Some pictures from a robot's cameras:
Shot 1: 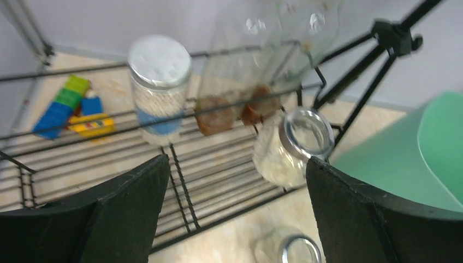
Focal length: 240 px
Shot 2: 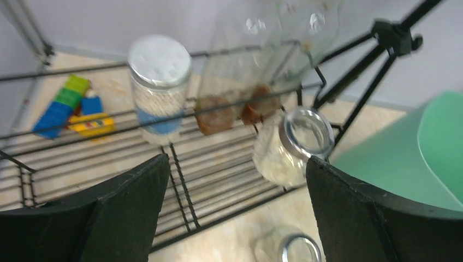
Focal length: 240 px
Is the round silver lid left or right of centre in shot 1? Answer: left
